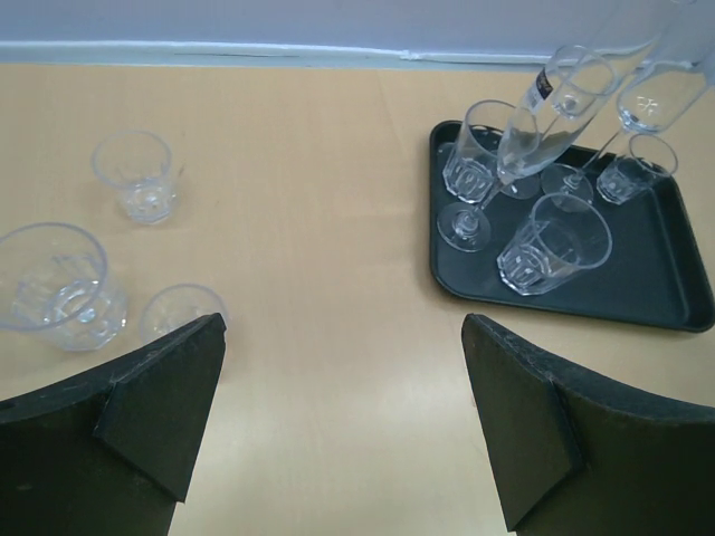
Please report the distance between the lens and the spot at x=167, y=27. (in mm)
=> Somewhere near 523 millimetres.
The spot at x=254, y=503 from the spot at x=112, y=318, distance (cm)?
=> Somewhere around 19.6 centimetres.
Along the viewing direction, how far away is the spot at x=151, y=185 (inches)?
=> Roughly 15.8 inches.
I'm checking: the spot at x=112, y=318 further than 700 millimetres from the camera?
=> No.
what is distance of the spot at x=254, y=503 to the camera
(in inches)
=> Approximately 13.6 inches.
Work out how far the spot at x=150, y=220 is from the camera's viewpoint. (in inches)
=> Roughly 16.8 inches from the viewpoint.
